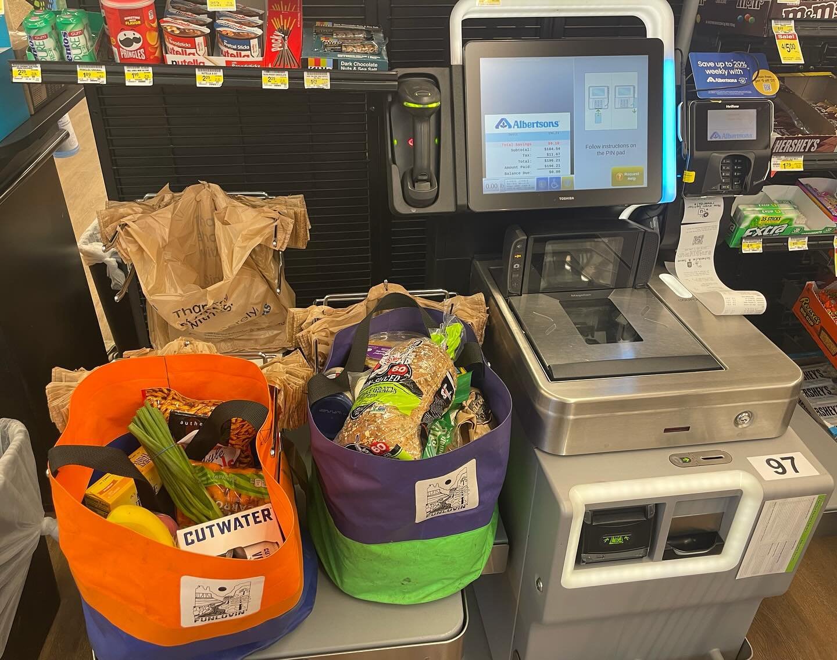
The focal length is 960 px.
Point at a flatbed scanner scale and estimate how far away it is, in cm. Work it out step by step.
Location: (642, 395)
Edges: (486, 350), (795, 398)
Apparent size = sqrt((795 - 486)^2 + (398 - 350)^2) = 313 px
True size: about 50.0 cm
Depth = focal length * true size / apparent size = 960 * 50.0 / 313 = 153.4 cm
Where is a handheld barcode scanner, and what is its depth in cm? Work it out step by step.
Location: (422, 142)
Edges: (419, 78), (421, 205)
Apparent size = sqrt((421 - 419)^2 + (205 - 78)^2) = 127 px
True size: about 21.2 cm
Depth = focal length * true size / apparent size = 960 * 21.2 / 127 = 160.3 cm
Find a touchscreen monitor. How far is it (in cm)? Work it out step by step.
Location: (565, 124)
Edges: (468, 127), (672, 116)
Apparent size = sqrt((672 - 468)^2 + (127 - 116)^2) = 204 px
True size: about 34.6 cm
Depth = focal length * true size / apparent size = 960 * 34.6 / 204 = 162.8 cm
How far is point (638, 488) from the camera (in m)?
1.475
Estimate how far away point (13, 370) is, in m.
1.751
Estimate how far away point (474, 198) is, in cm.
161.3
